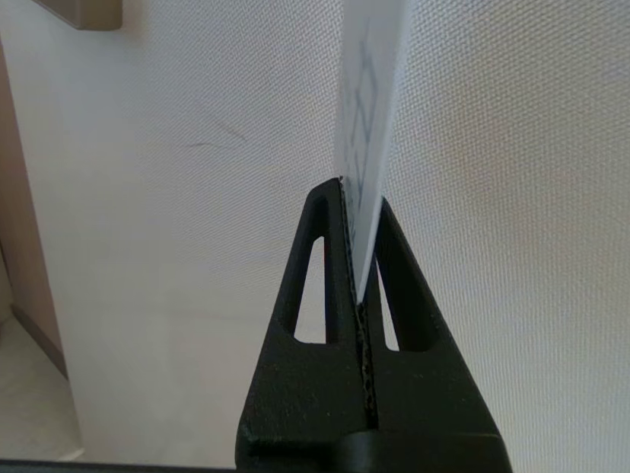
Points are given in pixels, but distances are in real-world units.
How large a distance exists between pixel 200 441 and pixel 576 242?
0.413m

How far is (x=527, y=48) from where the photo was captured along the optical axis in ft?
0.435

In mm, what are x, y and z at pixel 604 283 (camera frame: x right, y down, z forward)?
(91, 15, 157)

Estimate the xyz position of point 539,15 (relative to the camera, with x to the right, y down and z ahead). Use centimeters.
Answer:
(5.8, -5.7, 12.7)

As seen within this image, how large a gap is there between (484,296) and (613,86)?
0.087m

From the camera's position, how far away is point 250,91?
19.9cm

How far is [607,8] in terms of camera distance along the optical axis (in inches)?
4.66

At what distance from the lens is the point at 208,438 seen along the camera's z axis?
45.3 cm

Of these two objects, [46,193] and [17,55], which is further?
[46,193]

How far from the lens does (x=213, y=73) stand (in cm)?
20.5

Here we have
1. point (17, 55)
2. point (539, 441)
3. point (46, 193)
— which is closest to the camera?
point (539, 441)

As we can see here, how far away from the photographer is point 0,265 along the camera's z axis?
0.881m

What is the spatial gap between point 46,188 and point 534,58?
364mm

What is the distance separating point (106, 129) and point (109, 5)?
0.084 metres

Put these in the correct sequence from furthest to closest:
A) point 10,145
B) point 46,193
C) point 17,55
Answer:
1. point 10,145
2. point 46,193
3. point 17,55

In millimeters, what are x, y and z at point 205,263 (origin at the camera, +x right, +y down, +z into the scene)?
(-66, 16, 292)

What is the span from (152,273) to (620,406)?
0.277 m

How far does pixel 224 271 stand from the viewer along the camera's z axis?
28.5 cm

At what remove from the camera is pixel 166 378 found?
0.433 meters

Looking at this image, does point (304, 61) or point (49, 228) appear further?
point (49, 228)

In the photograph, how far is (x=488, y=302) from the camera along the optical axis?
18.8 cm

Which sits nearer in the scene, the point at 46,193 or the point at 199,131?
the point at 199,131
